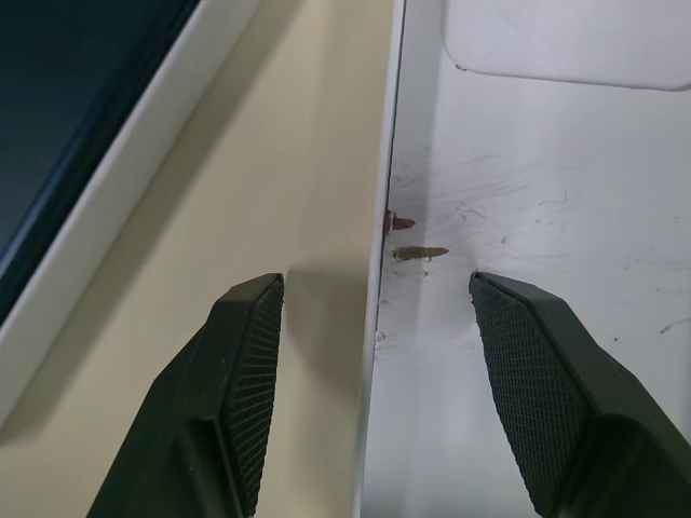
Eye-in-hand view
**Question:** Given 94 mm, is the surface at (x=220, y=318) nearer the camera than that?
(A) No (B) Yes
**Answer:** B

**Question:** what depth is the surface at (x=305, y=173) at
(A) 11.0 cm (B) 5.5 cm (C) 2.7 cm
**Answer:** A

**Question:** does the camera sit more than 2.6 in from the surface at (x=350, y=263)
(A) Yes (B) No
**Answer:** A

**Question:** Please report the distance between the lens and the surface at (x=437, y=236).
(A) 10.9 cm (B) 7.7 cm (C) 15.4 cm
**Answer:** A

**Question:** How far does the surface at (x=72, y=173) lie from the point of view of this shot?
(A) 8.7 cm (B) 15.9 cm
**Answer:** A

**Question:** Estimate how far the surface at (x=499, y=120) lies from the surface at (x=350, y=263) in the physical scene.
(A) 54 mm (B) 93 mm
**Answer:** A

